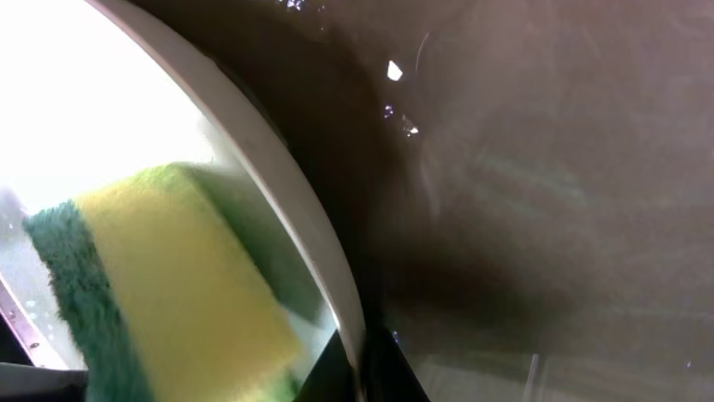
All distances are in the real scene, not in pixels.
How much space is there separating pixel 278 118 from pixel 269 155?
0.011m

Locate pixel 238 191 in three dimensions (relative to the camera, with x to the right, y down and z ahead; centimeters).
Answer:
(-3.1, -0.2, 10.1)

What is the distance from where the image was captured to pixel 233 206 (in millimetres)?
104

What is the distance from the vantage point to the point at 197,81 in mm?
77

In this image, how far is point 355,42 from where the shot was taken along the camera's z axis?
71mm

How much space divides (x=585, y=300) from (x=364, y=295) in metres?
0.049

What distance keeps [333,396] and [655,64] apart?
0.217 ft

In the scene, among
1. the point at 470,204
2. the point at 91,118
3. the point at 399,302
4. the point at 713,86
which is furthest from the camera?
the point at 91,118

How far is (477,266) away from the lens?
7.7 cm

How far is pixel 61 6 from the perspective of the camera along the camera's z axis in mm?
104

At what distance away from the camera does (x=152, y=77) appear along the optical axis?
0.329 ft

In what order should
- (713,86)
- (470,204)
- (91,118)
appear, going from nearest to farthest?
(713,86) → (470,204) → (91,118)

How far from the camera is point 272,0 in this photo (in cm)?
7.6

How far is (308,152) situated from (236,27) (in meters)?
0.031

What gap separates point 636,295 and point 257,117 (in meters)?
0.078

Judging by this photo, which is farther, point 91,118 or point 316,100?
point 91,118

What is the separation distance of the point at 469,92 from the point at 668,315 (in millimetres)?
49

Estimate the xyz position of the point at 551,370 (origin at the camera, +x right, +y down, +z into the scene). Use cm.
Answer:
(3.9, 3.4, 7.8)

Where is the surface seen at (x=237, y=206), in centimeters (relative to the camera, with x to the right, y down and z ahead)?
(-3.1, 0.1, 10.3)

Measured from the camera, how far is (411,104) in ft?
0.230

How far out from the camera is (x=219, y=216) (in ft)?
0.351

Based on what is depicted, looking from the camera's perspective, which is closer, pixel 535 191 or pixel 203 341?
pixel 535 191
